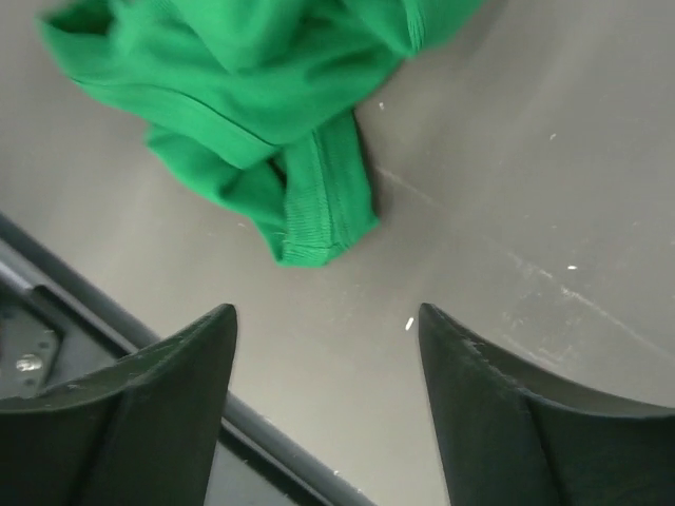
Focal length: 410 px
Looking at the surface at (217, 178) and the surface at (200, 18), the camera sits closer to the surface at (200, 18).
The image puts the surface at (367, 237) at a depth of 237 mm.
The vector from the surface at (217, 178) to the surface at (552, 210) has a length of 174 mm.
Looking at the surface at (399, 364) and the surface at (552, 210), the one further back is the surface at (399, 364).
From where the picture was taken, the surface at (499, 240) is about 216 mm away.
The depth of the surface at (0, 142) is 307 mm.
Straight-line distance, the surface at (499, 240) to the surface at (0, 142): 359 mm.
